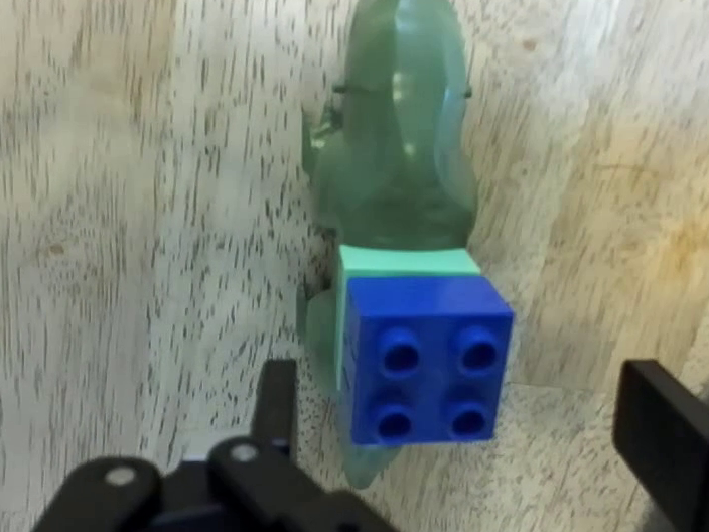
Operator: I want to know how far the green plastic dinosaur-like toy at pixel (400, 148) is from the camera.
A. 102 mm
B. 178 mm
Robot: B
Operator: Compute the depth of pixel (198, 279) in camera coordinates.
A. 501 mm
B. 236 mm
Robot: B
Operator: Farther one, the mint-green block at pixel (409, 260) or the blue plastic block at pixel (426, 372)?
A. the mint-green block
B. the blue plastic block
Robot: A
